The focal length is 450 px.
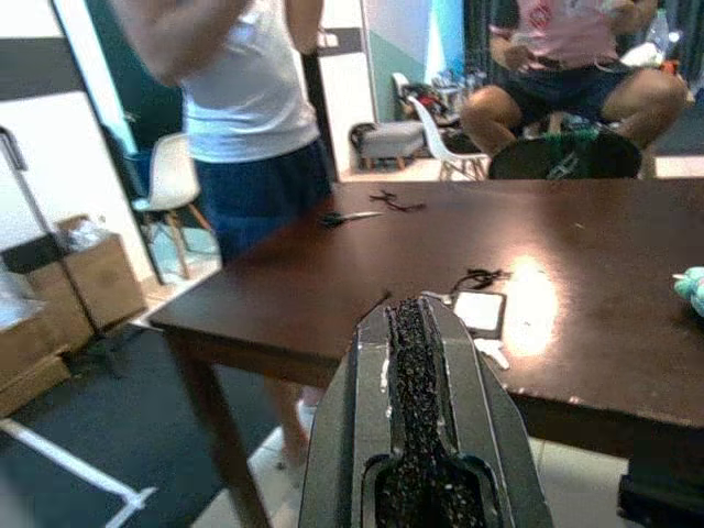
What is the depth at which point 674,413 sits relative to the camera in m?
0.35

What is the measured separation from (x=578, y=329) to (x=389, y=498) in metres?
0.47

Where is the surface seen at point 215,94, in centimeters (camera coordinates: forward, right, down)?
(85.1, -26.9, -32.1)

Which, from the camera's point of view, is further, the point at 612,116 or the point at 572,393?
the point at 612,116

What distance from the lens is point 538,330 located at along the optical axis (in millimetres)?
480

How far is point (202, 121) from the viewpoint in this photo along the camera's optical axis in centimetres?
88.5

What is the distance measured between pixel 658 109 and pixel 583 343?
1123 millimetres

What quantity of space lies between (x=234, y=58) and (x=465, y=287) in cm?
60.1

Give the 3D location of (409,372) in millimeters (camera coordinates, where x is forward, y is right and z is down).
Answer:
(81, 10, 20)

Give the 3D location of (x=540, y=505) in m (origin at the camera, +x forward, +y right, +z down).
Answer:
(0.060, 0.025, 0.033)

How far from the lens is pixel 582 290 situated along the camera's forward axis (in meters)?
0.54

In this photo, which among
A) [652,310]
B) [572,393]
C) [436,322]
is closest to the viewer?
[436,322]

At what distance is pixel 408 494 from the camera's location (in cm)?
6.4

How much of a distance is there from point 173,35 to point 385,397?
82.4cm

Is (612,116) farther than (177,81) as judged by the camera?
Yes

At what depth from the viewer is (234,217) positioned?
921 millimetres

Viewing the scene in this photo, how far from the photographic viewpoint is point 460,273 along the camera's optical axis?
62.6 centimetres

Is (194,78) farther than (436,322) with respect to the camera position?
Yes

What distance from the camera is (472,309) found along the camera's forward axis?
1.744ft

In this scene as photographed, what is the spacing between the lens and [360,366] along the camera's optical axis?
3.20 inches

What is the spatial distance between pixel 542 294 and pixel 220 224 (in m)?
0.65

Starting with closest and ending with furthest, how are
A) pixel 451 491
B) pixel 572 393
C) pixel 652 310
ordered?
pixel 451 491 < pixel 572 393 < pixel 652 310

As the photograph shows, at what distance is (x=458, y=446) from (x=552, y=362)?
411 mm
